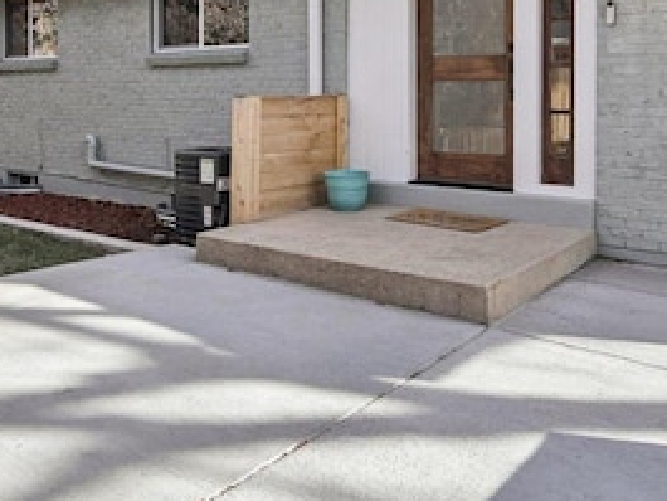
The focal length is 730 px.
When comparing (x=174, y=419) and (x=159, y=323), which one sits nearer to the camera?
(x=174, y=419)

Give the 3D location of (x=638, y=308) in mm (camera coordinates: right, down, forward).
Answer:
(1809, 317, 4466)

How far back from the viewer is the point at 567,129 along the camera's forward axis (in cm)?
569

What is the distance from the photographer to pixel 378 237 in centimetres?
533

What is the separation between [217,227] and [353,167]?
4.68 feet

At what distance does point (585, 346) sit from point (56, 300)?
309 cm

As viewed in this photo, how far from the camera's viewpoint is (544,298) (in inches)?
182

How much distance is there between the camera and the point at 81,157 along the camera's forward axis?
30.0ft

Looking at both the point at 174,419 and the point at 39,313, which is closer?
the point at 174,419

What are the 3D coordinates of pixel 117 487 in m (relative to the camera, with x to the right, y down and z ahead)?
(-0.72, 0.76, 2.55)

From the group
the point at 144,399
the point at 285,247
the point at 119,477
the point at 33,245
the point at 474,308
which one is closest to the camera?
the point at 119,477

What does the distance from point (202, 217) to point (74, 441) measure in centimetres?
368

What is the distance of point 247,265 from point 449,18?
9.29 feet

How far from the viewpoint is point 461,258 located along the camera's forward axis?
15.6ft

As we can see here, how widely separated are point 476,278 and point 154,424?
205 cm

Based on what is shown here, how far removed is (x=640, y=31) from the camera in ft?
16.8

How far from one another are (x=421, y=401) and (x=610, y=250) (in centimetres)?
297

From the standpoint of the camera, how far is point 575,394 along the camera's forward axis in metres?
3.30

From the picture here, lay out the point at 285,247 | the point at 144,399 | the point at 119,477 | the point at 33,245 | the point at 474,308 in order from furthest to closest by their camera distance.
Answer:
the point at 33,245
the point at 285,247
the point at 474,308
the point at 144,399
the point at 119,477

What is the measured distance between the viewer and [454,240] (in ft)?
17.2

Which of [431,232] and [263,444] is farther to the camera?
[431,232]

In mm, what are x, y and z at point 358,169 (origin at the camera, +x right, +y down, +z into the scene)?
(231, -761, 6655)

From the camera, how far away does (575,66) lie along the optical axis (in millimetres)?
5509
